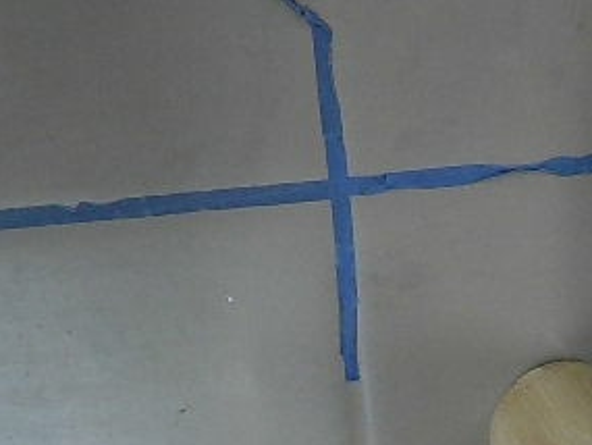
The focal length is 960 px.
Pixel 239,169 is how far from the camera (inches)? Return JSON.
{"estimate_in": 19.1}
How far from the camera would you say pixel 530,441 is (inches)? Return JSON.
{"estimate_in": 16.9}
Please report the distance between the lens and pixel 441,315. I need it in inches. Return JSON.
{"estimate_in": 19.4}
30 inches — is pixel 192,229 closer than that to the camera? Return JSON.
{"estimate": true}
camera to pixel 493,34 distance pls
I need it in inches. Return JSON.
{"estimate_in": 18.6}
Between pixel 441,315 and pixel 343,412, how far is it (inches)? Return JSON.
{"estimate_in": 2.9}
